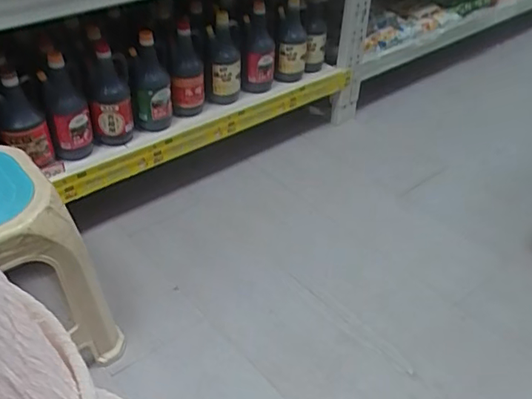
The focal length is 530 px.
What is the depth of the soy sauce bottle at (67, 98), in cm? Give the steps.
Edges: (54, 50), (79, 159)
Real size ≈ 22.2 cm
Size in the image = √((79 − 54)² + (159 − 50)²) = 112 px
Depth = focal length × real size / size in the image = 530 × 22.2 / 112 = 105.1 cm
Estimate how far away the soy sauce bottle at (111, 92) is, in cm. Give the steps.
Edges: (102, 38), (115, 145)
Real size ≈ 22.6 cm
Size in the image = √((115 − 102)² + (145 − 38)²) = 108 px
Depth = focal length × real size / size in the image = 530 × 22.6 / 108 = 110.9 cm
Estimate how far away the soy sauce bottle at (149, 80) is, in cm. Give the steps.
Edges: (146, 29), (154, 131)
Real size ≈ 21.8 cm
Size in the image = √((154 − 146)² + (131 − 29)²) = 102 px
Depth = focal length × real size / size in the image = 530 × 21.8 / 102 = 113.3 cm
